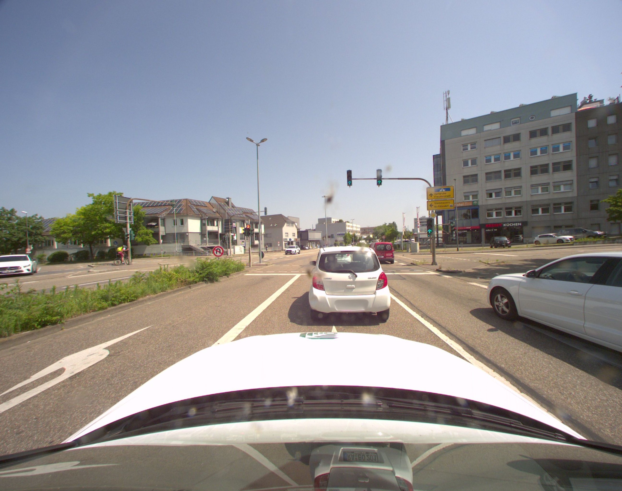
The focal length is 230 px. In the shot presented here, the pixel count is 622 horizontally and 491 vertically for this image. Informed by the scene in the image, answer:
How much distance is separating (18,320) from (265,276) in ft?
27.2

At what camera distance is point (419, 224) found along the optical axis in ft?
121

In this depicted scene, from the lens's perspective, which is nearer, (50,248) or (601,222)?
(601,222)

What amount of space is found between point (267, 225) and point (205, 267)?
7031cm

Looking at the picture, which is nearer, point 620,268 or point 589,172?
point 620,268

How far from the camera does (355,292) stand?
445 centimetres

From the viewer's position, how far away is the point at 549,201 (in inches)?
1471

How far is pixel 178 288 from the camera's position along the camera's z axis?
317 inches

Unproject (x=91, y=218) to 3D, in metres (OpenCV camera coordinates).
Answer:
(-36.58, -4.21, 37.98)

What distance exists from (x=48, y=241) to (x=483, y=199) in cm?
8767

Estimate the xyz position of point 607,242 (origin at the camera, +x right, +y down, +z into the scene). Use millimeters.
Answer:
(36195, -162, 28815)

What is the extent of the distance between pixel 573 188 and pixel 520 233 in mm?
9275

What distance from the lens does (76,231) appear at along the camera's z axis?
38.6 metres

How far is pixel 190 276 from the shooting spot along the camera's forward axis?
9057mm

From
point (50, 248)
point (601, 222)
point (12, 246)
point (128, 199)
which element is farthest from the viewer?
point (50, 248)

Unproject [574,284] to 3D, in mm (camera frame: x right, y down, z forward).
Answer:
(3763, 577, 3381)

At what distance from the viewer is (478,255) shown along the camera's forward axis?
965 inches

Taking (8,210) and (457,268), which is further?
(8,210)

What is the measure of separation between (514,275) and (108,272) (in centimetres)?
2035

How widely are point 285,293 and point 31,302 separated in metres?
5.62

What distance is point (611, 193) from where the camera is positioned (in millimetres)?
34146

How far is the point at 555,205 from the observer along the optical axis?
37167 mm

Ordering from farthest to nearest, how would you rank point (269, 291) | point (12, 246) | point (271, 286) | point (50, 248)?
point (50, 248), point (12, 246), point (271, 286), point (269, 291)
